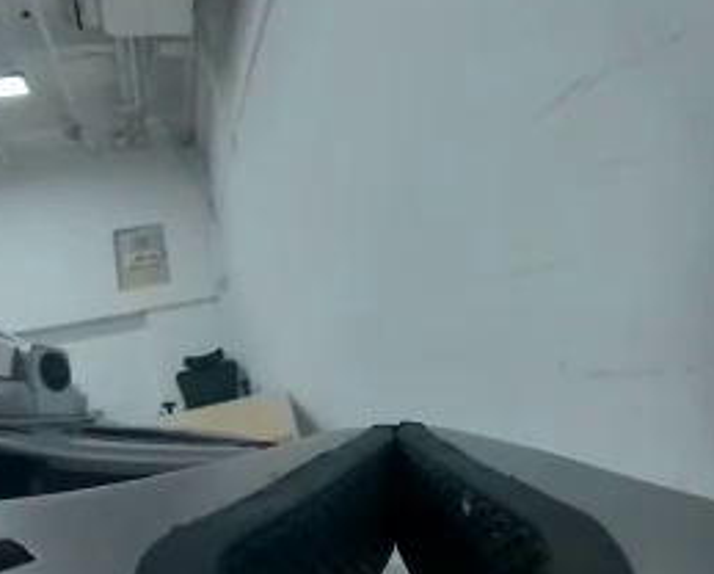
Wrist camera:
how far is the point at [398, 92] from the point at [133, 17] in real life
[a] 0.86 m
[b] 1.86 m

[b]

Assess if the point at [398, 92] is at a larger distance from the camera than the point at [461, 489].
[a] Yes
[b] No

[a]

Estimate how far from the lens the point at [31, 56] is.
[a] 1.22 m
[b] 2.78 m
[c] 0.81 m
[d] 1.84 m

[d]

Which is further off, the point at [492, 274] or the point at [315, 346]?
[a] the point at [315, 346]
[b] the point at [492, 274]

[a]

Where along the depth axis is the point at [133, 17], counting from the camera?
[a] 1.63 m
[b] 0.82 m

[a]

